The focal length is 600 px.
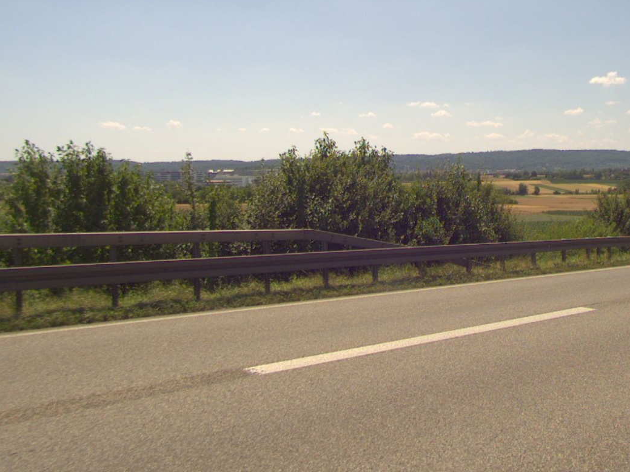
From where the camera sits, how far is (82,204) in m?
12.8

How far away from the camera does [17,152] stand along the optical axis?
13.0m

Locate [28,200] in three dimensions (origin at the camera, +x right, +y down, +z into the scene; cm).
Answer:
(-573, -72, 1283)

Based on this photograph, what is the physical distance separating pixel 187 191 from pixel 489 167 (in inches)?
418

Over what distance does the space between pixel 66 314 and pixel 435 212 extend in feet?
40.7

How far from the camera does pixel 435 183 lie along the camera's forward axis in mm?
19022

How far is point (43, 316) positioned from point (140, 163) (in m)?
5.94

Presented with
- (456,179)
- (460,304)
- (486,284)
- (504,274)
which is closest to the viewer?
(460,304)

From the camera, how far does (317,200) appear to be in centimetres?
1488

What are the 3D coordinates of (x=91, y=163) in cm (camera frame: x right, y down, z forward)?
(-472, -151, 1339)

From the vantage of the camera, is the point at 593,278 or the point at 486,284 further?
the point at 593,278

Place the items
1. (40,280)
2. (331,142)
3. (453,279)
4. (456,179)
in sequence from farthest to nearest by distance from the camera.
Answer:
(456,179)
(331,142)
(453,279)
(40,280)

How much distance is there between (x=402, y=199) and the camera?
18167 mm

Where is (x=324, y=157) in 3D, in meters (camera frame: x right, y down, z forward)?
(0.28, -2.02, 16.08)

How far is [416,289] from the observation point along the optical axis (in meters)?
11.5

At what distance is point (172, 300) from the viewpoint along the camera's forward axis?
9.79m

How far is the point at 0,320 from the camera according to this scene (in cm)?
831

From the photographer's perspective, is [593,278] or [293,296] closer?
[293,296]

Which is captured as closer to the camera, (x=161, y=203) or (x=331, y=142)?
(x=161, y=203)

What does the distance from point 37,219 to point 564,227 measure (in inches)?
838

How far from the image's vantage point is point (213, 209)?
543 inches

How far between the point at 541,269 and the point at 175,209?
9.28 m

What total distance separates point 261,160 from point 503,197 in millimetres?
9685
